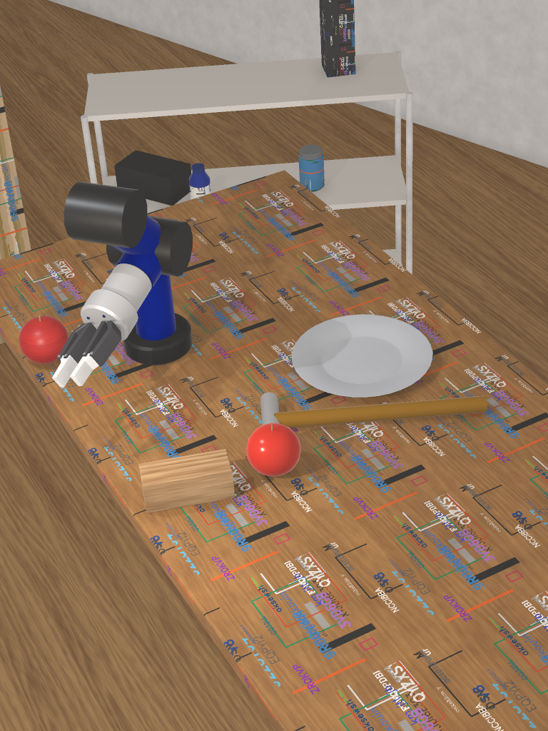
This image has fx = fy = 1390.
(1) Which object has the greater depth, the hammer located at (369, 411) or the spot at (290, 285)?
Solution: the spot at (290, 285)
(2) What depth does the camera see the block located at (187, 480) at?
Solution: 1.94 m
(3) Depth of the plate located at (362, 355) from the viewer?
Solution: 2.23 m
